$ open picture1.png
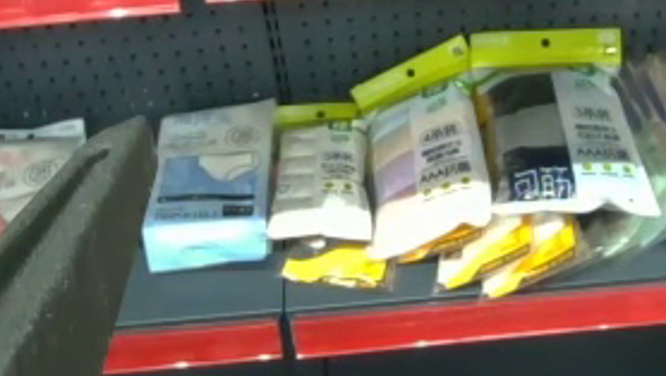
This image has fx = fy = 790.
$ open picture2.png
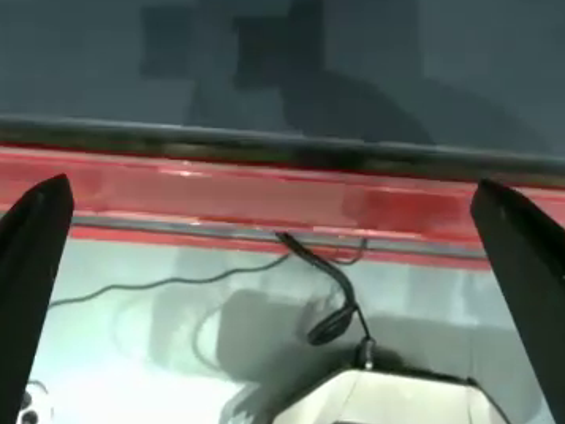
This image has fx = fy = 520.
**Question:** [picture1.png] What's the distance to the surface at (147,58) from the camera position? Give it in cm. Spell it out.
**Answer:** eighty-six centimetres

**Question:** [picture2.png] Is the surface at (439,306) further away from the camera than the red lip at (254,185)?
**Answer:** yes

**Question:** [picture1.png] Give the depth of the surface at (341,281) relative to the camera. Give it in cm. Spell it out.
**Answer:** seventy-four centimetres

